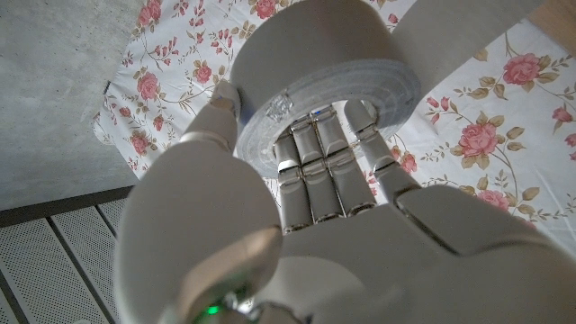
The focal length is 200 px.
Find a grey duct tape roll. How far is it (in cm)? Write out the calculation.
Pixel: (315, 59)
Edge pixels: (242, 105), (396, 51)
Span in the image = √((396 - 242)² + (105 - 51)²) = 163 px
Physical span ≈ 8.0 cm
Distance = focal length · physical span / span in the image = 200 · 8.0 / 163 = 9.8 cm
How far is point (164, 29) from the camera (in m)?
0.567
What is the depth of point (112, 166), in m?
1.111
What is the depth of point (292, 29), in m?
0.097
